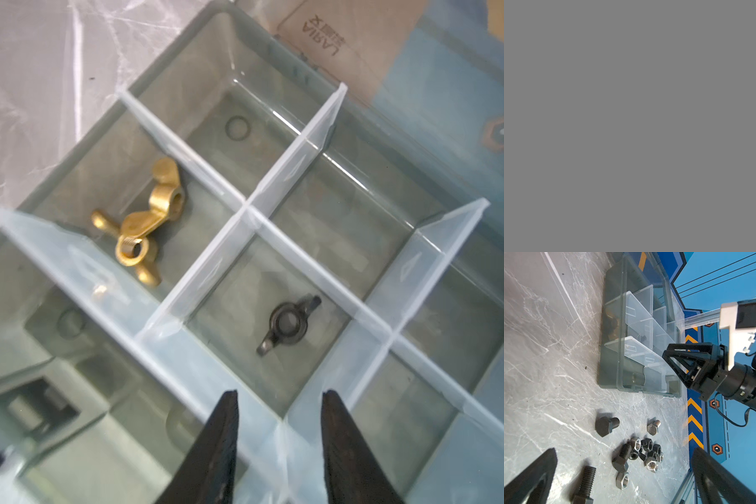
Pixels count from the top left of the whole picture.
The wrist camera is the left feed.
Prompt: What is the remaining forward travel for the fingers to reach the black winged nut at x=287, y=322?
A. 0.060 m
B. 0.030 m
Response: A

